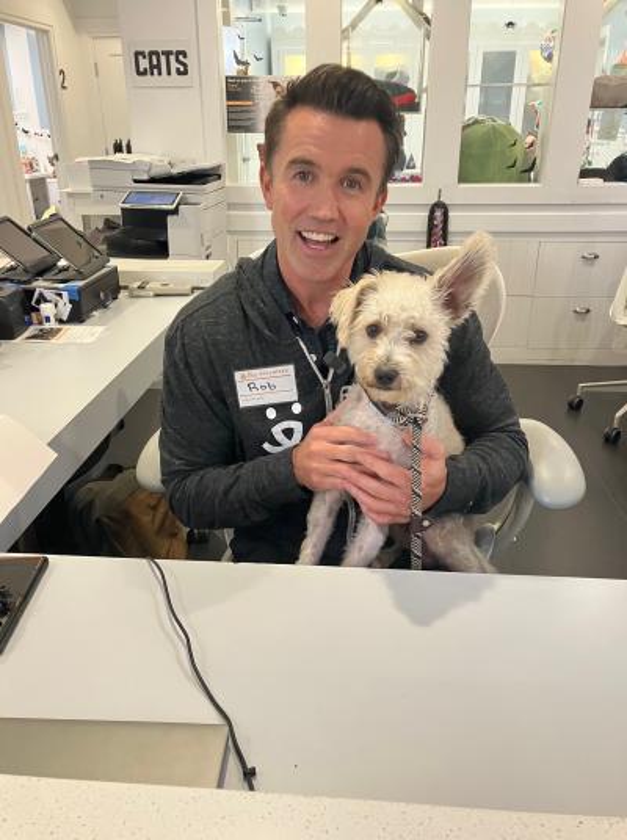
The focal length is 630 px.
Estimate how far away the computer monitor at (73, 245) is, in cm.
245.5
